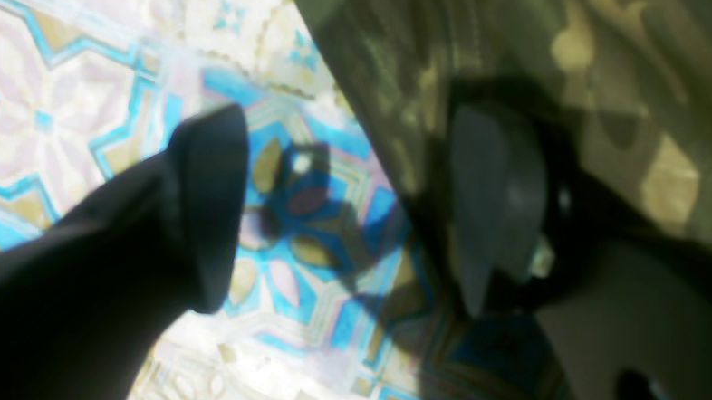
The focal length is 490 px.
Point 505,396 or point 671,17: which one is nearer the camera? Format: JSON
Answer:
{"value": "point 671,17"}
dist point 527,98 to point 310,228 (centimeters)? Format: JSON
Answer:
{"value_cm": 7.8}
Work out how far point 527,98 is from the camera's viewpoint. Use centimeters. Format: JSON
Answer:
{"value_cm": 12.8}
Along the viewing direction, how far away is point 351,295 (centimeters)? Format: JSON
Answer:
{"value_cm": 16.6}
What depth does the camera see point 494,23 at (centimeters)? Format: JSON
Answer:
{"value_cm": 12.8}
